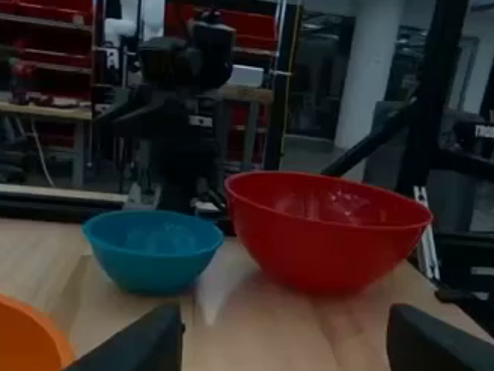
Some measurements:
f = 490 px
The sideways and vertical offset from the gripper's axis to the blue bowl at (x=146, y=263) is 11.6 centimeters to the left and 12.8 centimeters down.
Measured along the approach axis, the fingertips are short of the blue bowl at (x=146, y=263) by 35.1 centimeters.
